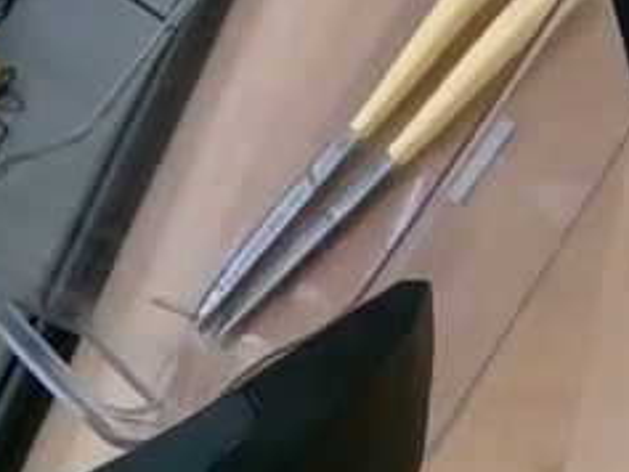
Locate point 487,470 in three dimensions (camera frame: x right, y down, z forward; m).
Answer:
(0.058, 0.078, 0.286)

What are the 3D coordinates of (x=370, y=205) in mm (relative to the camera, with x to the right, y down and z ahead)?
(25, -13, 373)

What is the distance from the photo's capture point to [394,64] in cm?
39.2

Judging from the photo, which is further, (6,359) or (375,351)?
(6,359)

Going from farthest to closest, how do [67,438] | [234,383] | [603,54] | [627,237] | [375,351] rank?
[67,438] > [234,383] > [603,54] > [627,237] > [375,351]

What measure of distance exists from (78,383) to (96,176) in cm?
10.9

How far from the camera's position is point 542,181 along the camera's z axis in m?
0.324

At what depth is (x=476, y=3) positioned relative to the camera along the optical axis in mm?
386

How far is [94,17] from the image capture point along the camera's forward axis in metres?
2.542

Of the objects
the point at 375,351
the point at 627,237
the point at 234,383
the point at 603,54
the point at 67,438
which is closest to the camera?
the point at 375,351

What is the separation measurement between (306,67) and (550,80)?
0.458 feet

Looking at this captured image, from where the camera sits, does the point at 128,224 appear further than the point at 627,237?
Yes

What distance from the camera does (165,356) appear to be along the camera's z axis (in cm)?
40.3

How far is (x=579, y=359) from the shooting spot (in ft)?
0.926

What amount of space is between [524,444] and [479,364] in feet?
0.115

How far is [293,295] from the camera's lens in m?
0.375

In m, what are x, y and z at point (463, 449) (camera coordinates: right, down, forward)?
(0.051, 0.073, 0.295)

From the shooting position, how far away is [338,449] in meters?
0.071

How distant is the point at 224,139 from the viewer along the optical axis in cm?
44.8

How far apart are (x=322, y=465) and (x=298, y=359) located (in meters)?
0.018

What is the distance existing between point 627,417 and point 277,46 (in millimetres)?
279

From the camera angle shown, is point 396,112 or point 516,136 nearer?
point 516,136

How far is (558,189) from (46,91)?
7.695ft
